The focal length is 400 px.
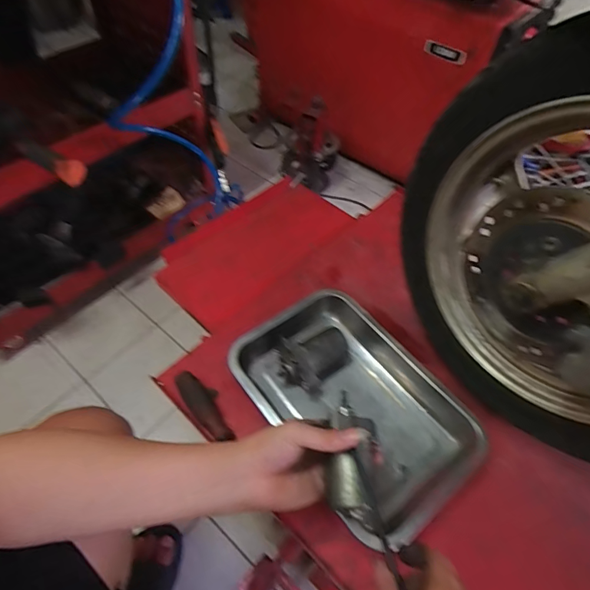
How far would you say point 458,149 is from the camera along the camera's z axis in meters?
0.449

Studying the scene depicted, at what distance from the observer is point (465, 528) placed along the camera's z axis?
0.509m

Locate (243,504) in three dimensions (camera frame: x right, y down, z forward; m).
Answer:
(-0.047, 0.193, 0.369)

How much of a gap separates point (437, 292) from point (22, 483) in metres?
0.499

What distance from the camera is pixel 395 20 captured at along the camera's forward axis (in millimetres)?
1362

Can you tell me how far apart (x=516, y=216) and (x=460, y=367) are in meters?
0.238

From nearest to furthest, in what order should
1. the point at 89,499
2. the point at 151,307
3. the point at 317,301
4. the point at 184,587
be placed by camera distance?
the point at 89,499 < the point at 317,301 < the point at 184,587 < the point at 151,307

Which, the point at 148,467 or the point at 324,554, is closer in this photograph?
the point at 148,467

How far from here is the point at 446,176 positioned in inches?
18.78

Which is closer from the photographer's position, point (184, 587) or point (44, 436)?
point (44, 436)

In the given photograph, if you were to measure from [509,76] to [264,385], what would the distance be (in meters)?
0.456

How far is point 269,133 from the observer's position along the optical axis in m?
1.551

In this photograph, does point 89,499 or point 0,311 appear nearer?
point 89,499

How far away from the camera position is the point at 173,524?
743 millimetres

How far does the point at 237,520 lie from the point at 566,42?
82.2cm

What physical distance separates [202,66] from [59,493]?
1.462 m

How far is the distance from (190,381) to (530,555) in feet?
1.528

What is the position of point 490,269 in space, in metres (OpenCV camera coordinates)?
(0.220, -0.028, 0.452)

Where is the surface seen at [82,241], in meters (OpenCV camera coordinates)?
(-0.553, -0.140, 1.045)

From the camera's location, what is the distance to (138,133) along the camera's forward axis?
2.655ft

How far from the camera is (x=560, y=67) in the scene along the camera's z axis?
1.110 feet

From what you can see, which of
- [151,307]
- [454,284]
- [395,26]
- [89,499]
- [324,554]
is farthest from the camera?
[395,26]

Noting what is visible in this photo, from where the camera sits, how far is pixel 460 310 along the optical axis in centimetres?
53.3
